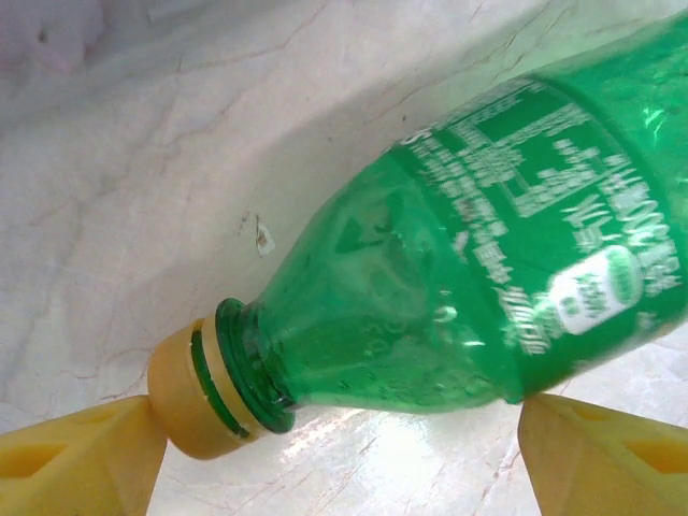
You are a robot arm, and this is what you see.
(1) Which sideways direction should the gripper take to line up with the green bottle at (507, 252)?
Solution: Right.
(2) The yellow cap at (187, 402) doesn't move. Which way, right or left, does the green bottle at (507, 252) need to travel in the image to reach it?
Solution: Left.
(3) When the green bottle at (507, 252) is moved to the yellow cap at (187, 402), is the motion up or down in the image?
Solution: Down.
